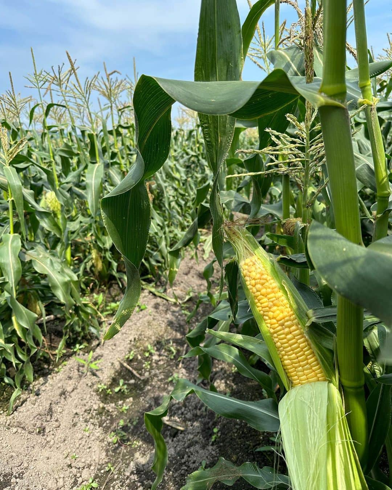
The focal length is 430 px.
Prompt: From the camera's point of view, which is nearer: the spot at pixel (x=348, y=216) or the spot at pixel (x=291, y=400)?
Response: Going with the spot at pixel (x=348, y=216).

Prompt: Please give distance of the spot at pixel (x=291, y=400) from the ear of corn seen at (x=278, y=314).
Response: Straight line: 0.085 m.

Prompt: depth from camera for the ear of corn seen at (x=278, y=314)
Response: It's 0.455 m away.

Prompt: Camera distance of the spot at pixel (x=264, y=276)?
Response: About 0.470 m.

Prompt: camera to the spot at pixel (x=276, y=282) distance pls
Response: I'd say 0.474 m.

Prompt: In the actual world, the spot at pixel (x=276, y=282) is how far from the spot at pixel (x=264, y=276)?
Response: Around 0.016 m.

